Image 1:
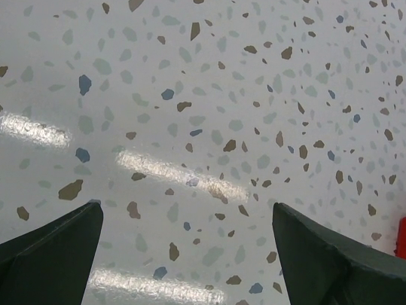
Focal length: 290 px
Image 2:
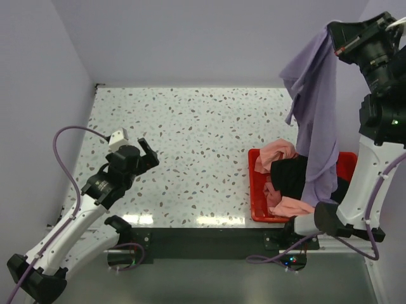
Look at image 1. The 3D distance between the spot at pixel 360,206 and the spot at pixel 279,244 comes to 349 millimeters.
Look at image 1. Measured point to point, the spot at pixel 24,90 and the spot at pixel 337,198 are 402 millimeters apart.
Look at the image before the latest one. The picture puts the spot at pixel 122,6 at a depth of 331 millimeters.
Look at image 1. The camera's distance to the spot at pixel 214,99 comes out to 358 millimeters.
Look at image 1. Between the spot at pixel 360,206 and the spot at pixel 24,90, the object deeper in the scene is the spot at pixel 360,206.
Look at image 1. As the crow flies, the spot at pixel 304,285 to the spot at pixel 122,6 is 335 millimeters.
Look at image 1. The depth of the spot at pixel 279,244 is 136 millimeters.
